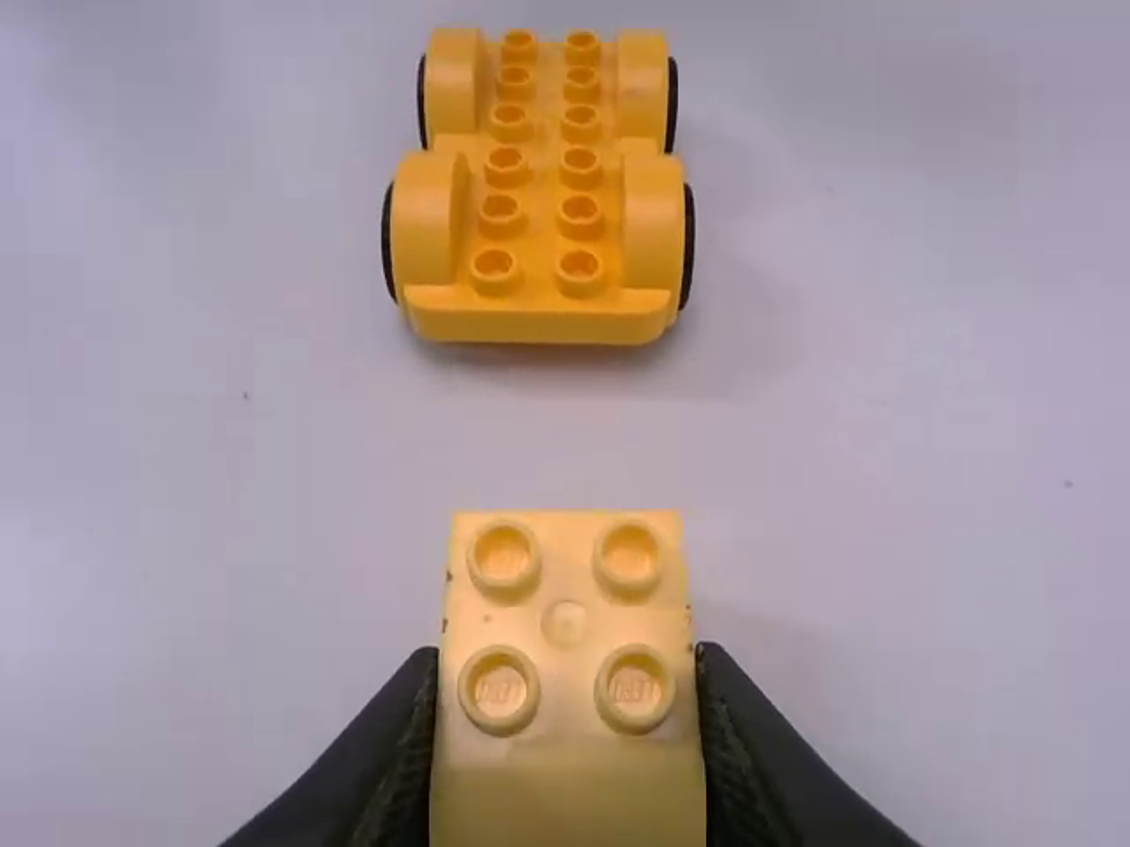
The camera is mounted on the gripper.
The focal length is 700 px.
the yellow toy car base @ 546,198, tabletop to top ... 33 mm.
